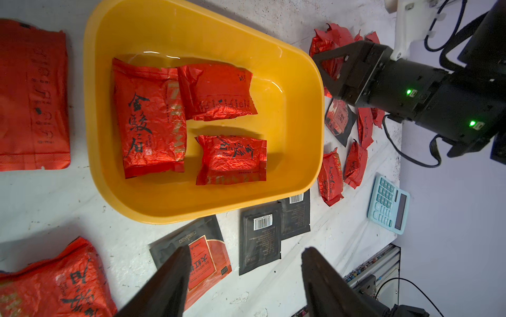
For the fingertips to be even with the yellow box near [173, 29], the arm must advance 13 cm.
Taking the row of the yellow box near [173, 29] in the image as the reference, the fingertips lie below it.
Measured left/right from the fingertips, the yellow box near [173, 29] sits 7 cm left.
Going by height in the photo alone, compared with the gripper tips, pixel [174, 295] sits lower.
